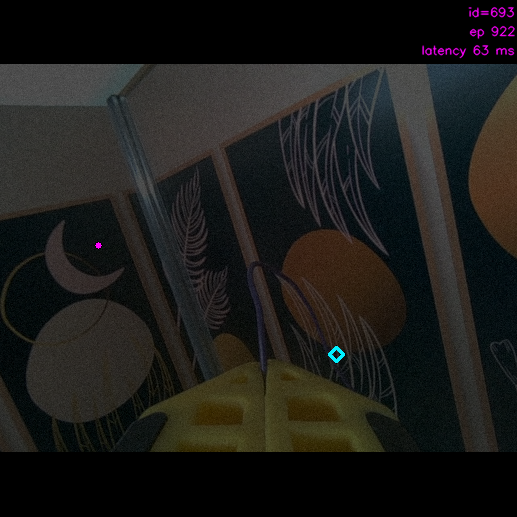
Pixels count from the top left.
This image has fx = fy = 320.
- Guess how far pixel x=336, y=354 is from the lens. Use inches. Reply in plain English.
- The estimated depth of pixel x=336, y=354 from the camera is 23.4 in.
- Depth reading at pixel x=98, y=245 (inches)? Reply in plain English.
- Pixel x=98, y=245 lies at roughly 27.8 in from the camera.
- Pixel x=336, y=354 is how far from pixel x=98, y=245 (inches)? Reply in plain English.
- From pixel x=98, y=245 to pixel x=336, y=354 it is 21.9 in.
